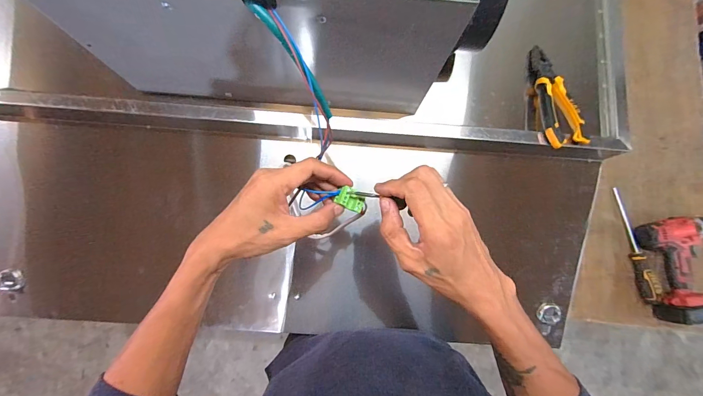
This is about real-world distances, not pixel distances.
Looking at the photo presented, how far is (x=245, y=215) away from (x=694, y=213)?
3.143 feet

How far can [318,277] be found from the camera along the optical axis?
749mm

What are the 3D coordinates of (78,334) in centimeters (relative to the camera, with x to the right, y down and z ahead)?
(-114.2, 57.0, 134.4)

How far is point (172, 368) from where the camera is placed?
31.7 centimetres

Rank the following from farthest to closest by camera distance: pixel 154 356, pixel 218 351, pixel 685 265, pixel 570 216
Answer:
pixel 218 351 → pixel 685 265 → pixel 570 216 → pixel 154 356

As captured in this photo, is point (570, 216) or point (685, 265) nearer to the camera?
point (570, 216)

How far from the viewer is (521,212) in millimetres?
547

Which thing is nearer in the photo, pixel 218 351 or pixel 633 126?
pixel 633 126

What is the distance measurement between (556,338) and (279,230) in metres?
0.56

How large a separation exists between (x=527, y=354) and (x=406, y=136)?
0.33m

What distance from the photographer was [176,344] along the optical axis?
0.31m

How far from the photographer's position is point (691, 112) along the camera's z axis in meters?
0.75

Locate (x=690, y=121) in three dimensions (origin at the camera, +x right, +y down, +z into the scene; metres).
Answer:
(0.785, -0.178, 0.744)

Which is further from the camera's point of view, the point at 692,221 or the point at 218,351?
the point at 218,351

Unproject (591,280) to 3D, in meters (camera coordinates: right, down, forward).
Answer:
(0.523, 0.179, 0.700)

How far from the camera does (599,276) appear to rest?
0.70m

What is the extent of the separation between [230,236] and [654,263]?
844mm

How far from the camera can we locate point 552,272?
1.802 ft

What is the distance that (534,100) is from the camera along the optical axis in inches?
19.45

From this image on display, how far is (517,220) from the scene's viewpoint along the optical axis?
553mm

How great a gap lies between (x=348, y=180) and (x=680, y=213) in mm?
826

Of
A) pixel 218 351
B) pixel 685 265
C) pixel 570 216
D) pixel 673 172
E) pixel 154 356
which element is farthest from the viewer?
pixel 218 351

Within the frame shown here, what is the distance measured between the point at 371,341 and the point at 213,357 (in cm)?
116.1
